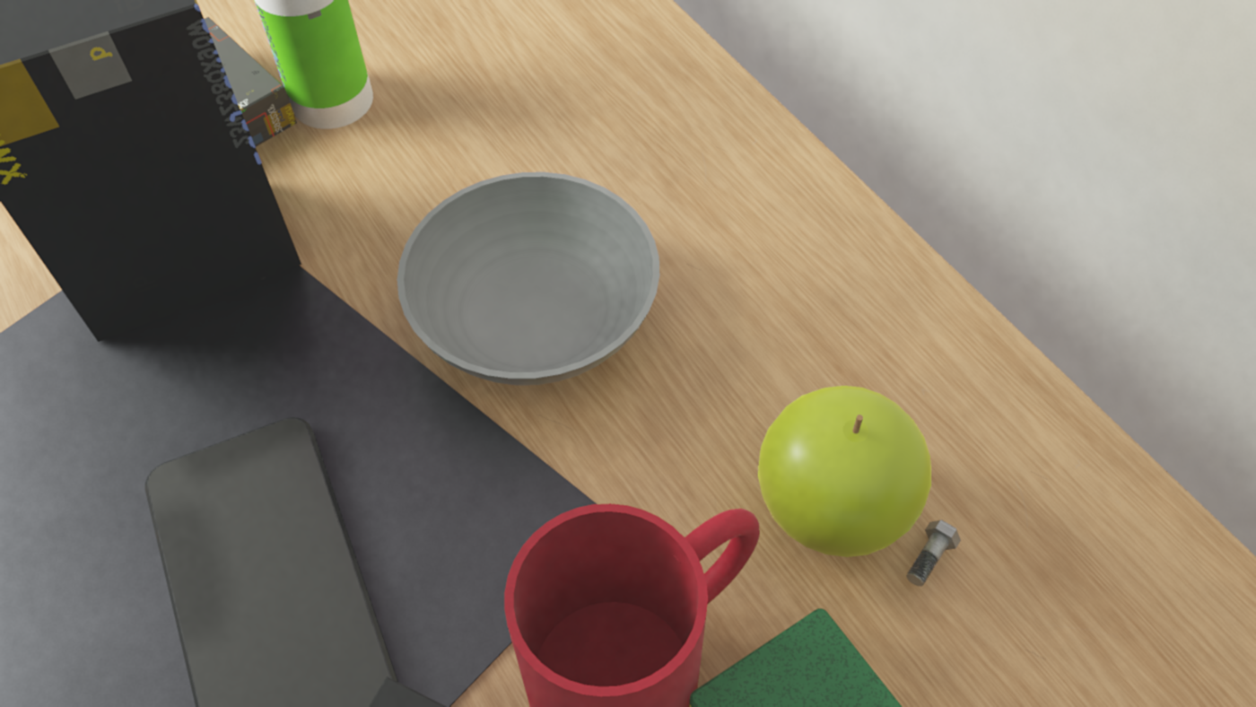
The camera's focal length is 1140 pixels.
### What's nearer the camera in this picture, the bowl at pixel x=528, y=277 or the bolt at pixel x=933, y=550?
The bolt

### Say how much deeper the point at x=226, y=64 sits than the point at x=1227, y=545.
13.2 cm

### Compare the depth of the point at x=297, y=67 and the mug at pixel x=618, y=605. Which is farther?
The point at x=297, y=67

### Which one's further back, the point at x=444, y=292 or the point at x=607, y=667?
The point at x=444, y=292

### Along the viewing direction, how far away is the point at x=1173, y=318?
61.3 cm

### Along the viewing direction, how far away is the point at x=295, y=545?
47.0 cm

